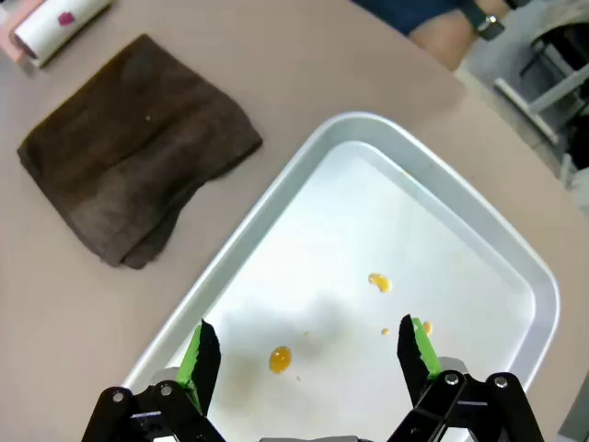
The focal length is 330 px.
In camera coordinates, the tray at (262, 216) has a depth of 23.7 centimeters.
In camera coordinates, the spot at (249, 306) has a depth of 24.3 centimeters.
In camera coordinates, the spot at (119, 398) has a depth of 8.1 centimeters.
In camera coordinates, the spot at (321, 378) has a depth of 24.1 centimeters.
In camera coordinates, the spot at (495, 295) has a depth of 27.2 centimeters.
